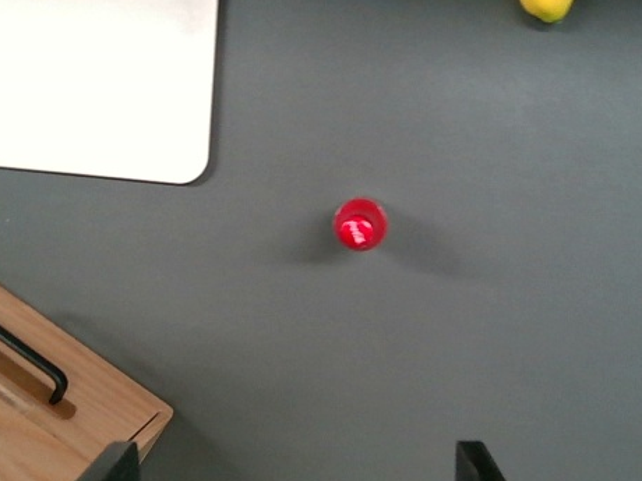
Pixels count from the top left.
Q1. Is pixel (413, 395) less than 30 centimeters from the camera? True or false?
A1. false

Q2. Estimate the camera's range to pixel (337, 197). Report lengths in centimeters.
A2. 64.0 centimeters

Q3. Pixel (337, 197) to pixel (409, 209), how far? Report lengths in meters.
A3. 0.086 meters

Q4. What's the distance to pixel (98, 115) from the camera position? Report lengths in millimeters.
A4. 656 millimeters

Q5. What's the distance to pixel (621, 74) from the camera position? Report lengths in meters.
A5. 0.593 meters

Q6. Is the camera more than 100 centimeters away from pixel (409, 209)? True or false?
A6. false

